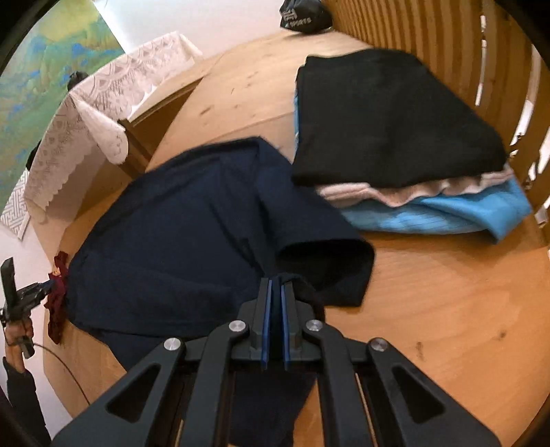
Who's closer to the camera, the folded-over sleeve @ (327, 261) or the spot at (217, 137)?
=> the folded-over sleeve @ (327, 261)
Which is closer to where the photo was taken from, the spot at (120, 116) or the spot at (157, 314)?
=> the spot at (157, 314)
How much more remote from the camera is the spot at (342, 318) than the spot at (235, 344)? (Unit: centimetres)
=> around 8.3 centimetres
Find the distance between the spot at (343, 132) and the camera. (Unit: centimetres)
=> around 18.3 centimetres
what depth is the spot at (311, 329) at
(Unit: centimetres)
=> around 7.5 centimetres
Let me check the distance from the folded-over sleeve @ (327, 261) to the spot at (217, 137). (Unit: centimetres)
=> around 31.3 centimetres
